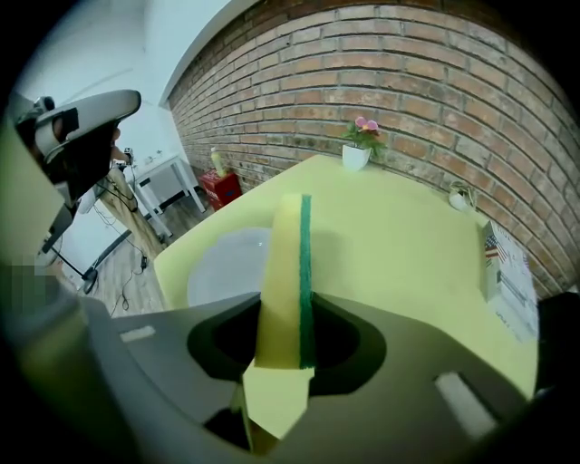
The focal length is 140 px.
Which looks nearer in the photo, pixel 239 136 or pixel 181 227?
pixel 239 136

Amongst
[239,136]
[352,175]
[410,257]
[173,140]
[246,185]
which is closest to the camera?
[410,257]

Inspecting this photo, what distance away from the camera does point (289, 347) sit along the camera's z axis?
0.067 m

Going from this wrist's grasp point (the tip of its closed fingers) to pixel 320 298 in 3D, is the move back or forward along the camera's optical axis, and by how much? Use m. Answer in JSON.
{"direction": "back", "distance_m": 0.020}

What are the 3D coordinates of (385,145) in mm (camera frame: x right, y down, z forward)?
(295, -252, 337)

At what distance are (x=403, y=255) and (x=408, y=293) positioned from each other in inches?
2.42

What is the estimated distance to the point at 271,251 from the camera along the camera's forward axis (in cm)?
10.6

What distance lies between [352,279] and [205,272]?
0.195 metres

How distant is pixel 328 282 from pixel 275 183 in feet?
0.878

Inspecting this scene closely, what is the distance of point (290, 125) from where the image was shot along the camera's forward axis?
1.613 ft

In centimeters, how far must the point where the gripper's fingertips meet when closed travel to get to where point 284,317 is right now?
2.9

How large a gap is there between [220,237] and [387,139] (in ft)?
1.682

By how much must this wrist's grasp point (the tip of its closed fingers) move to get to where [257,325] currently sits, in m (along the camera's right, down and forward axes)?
(-0.015, 0.014, -0.026)

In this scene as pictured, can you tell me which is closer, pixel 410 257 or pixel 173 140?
pixel 410 257

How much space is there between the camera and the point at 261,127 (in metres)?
0.579

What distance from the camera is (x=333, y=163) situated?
1.375 ft

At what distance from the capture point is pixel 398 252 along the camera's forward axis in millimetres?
176

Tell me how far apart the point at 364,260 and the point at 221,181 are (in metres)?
1.026

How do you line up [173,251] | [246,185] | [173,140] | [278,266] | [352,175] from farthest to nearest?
[173,140]
[246,185]
[352,175]
[173,251]
[278,266]

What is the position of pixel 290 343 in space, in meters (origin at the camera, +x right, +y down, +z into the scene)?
(0.000, 0.071, 0.069)

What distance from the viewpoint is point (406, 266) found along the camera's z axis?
0.158m

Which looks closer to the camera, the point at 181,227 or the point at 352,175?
the point at 352,175

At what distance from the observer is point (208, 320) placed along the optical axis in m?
0.051

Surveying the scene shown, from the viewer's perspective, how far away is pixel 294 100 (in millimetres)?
411

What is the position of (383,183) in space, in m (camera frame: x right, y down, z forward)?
(0.253, -0.118, 0.321)

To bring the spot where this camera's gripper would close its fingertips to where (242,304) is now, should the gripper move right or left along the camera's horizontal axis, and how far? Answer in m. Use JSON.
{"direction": "left", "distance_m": 0.022}

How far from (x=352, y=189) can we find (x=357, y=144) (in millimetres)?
151
